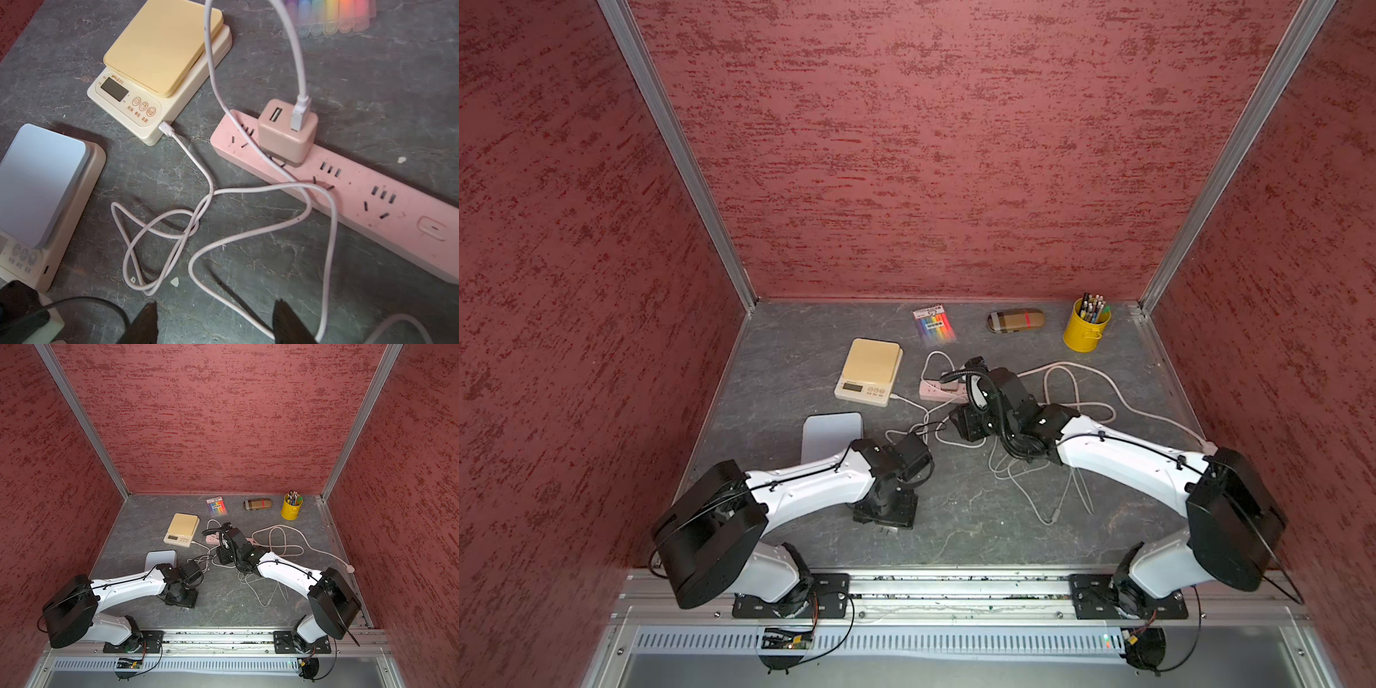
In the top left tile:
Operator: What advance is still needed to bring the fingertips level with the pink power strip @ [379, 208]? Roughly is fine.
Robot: 3 in
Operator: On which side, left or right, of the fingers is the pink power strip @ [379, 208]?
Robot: right
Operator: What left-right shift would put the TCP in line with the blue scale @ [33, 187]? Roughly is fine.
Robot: left 8 in
